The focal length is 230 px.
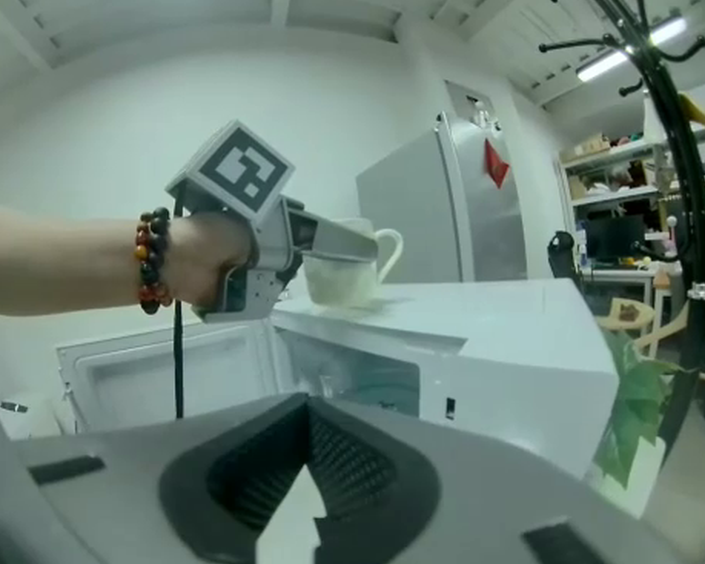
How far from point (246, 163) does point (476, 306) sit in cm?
25.8

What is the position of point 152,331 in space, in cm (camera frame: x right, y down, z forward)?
(-28.9, 7.6, 26.0)

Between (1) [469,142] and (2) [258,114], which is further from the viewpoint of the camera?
(2) [258,114]

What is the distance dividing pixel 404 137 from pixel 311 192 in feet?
2.393

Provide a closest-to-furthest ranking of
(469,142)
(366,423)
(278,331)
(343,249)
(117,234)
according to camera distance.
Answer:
1. (366,423)
2. (117,234)
3. (343,249)
4. (278,331)
5. (469,142)

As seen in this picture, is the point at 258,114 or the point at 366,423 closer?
the point at 366,423

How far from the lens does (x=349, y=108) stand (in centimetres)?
115.4

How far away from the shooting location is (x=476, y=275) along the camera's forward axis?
0.694 metres

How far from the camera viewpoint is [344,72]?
1.148m

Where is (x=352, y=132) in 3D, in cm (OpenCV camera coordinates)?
(2.4, -82.5, 116.2)

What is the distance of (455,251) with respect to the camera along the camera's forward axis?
0.734 metres

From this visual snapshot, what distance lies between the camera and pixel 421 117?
1348mm

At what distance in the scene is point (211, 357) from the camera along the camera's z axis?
1.070ft

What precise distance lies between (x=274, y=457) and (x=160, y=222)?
16.4 cm

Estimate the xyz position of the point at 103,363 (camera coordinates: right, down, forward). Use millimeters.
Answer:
(-348, 124, 207)

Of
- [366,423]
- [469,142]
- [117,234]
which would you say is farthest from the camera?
[469,142]

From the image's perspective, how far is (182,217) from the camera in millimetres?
147

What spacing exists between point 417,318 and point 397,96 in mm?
1651

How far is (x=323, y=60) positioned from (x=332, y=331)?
164.9 centimetres

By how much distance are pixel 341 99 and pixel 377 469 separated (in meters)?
1.547

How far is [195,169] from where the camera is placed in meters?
0.123

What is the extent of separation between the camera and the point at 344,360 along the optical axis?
1.767 feet

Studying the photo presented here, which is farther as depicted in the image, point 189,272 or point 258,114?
point 258,114
